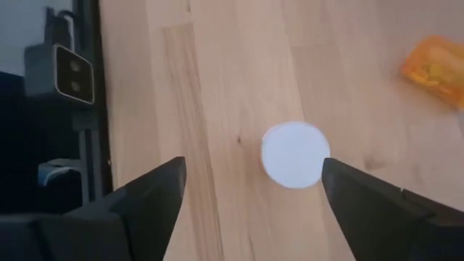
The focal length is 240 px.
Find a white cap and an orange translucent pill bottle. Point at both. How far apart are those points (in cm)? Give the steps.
White cap: at (295, 148), depth ≈ 15.4 cm
Orange translucent pill bottle: at (432, 67), depth ≈ 19.7 cm
Difference in the image plane ≈ 14.4 cm
Depth difference = 19.7 − 15.4 = 4.3 cm
Straight-line distance = √(difference in the image plane² + depth difference²) = √(14.4² + 4.3²) = 15.0 cm
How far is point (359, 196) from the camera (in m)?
0.078
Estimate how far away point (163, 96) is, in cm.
23.0
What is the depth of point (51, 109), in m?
0.223
